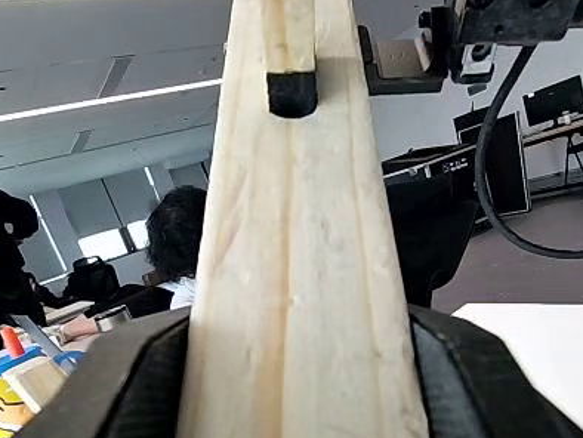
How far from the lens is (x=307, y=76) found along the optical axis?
0.352 feet

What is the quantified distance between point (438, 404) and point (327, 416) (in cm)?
1.7

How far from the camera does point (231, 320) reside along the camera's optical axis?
79 millimetres

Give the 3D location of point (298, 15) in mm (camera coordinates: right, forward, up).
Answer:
(1, 101, 42)

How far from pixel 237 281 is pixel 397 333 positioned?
0.101 feet

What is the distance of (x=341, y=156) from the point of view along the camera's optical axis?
0.333 ft

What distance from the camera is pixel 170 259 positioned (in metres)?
1.025

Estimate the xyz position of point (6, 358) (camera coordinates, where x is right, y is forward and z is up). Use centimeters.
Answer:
(-34.3, 52.3, -16.8)

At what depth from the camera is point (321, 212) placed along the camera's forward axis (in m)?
0.093

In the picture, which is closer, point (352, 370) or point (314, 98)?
point (352, 370)

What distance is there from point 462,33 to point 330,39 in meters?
0.060

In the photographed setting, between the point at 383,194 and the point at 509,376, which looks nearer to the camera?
the point at 509,376

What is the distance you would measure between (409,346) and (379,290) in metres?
0.012

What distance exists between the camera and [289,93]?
108mm

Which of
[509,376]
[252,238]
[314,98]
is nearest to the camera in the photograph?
[509,376]

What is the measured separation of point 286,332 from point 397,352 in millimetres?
19

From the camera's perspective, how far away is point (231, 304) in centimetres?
8.1

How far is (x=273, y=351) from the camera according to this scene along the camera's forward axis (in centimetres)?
7.4

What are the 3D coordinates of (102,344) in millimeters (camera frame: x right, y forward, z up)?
(-31, 72, -21)

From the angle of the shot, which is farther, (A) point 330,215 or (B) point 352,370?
(A) point 330,215

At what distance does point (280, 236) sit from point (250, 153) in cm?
2.4

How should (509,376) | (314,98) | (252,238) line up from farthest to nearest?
(314,98)
(252,238)
(509,376)

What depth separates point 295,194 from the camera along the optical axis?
9.6 centimetres
